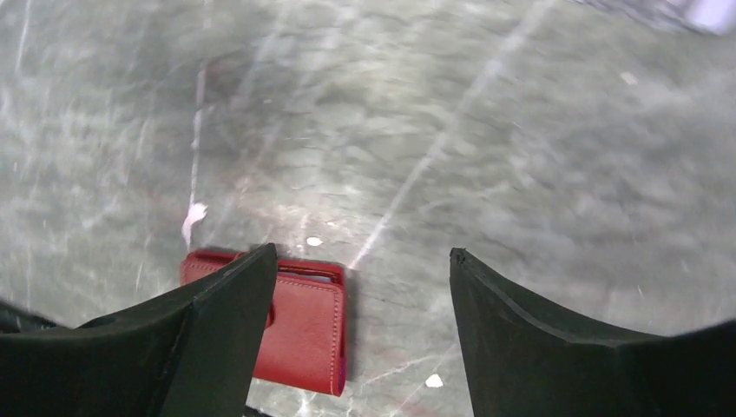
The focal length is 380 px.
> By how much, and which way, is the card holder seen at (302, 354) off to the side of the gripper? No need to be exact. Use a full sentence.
Centering the tool tip on the card holder seen at (302, 354) calls for a sideways translation of 0.04 m to the left.
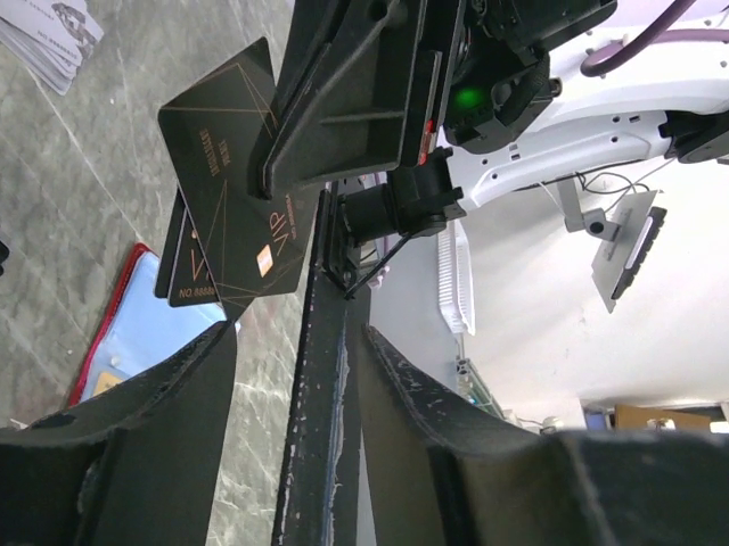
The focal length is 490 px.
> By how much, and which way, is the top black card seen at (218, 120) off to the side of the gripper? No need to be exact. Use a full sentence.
Centering the tool tip on the top black card seen at (218, 120) calls for a sideways translation of 0.02 m to the left.
